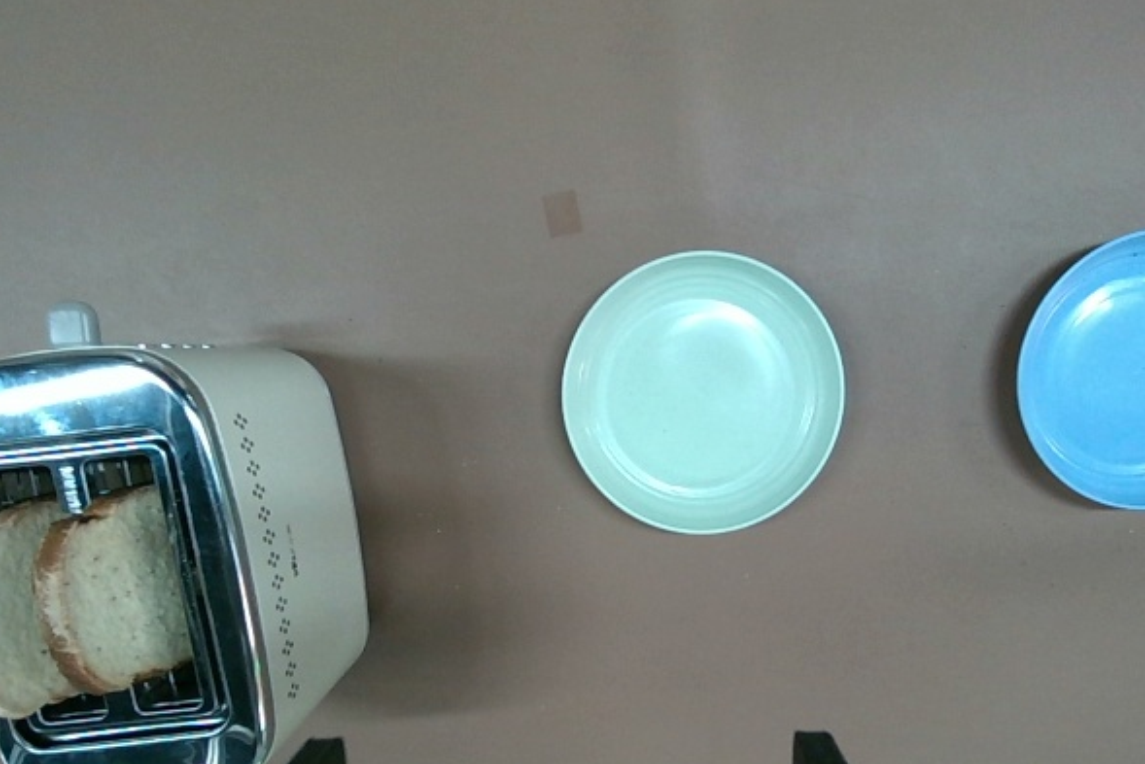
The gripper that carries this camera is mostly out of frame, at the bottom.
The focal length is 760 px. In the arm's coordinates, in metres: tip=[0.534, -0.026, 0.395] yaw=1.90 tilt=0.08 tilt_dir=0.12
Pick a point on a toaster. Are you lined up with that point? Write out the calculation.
Toaster: at (288, 537)
Spot straight below the gripper: (617, 463)
Gap right in the picture ≈ -0.191 m
Gap up in the picture ≈ -0.021 m
Picture right, in the arm's axes = (cos(yaw), sin(yaw)) = (cos(1.90), sin(1.90)) = (-0.323, 0.946)
Picture up, in the arm's axes = (-sin(yaw), cos(yaw)) = (-0.946, -0.323)
Move = gap right · picture right + gap up · picture up = -0.191 · (-0.323, 0.946) + (-0.021) · (-0.946, -0.323) = (0.082, -0.174) m
Goal = tip + move = (0.534, -0.026) + (0.082, -0.174) = (0.616, -0.200) m
Distance to move = √(0.082² + (-0.174)²) = 0.192 m
Lined up (within 0.02 m)? 0.192 ≥ 0.02, so no
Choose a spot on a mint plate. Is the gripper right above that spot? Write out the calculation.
Mint plate: at (702, 393)
Spot straight below the gripper: (617, 463)
Gap right in the picture ≈ 0.062 m
Gap up in the picture ≈ 0.050 m
Picture right, in the arm's axes = (cos(yaw), sin(yaw)) = (cos(1.90), sin(1.90)) = (-0.323, 0.946)
Picture up, in the arm's axes = (-sin(yaw), cos(yaw)) = (-0.946, -0.323)
Move = gap right · picture right + gap up · picture up = 0.062 · (-0.323, 0.946) + 0.050 · (-0.946, -0.323) = (-0.067, 0.043) m
Goal = tip + move = (0.534, -0.026) + (-0.067, 0.043) = (0.467, 0.017) m
Distance to move = √((-0.067)² + 0.043²) = 0.080 m
Lined up (within 0.02 m)? 0.080 ≥ 0.02, so no
